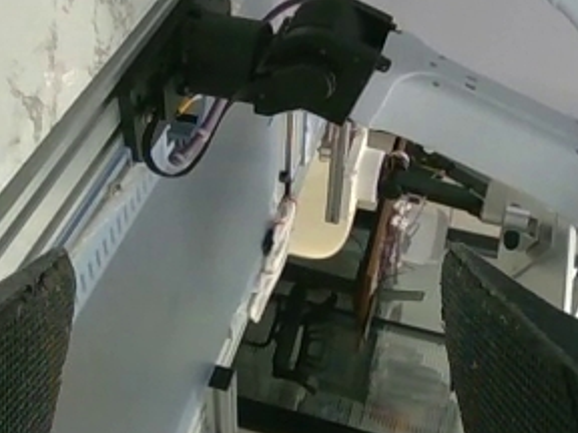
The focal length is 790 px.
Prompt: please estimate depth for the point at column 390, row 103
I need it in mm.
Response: That's 527 mm.

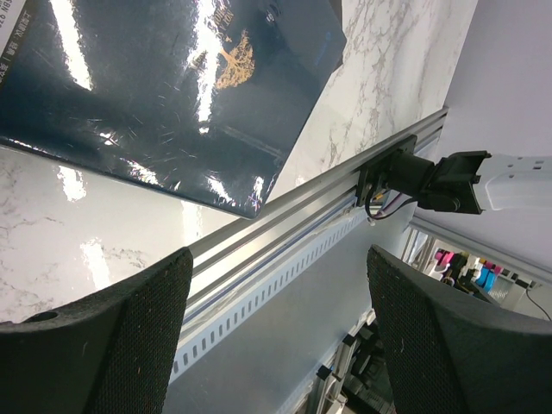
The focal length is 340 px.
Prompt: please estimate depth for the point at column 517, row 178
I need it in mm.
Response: That's 401 mm.

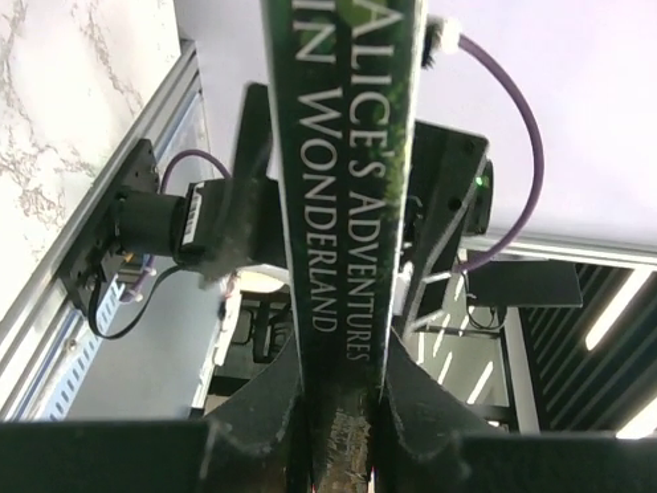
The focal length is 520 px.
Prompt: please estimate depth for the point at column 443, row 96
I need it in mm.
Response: That's 725 mm.

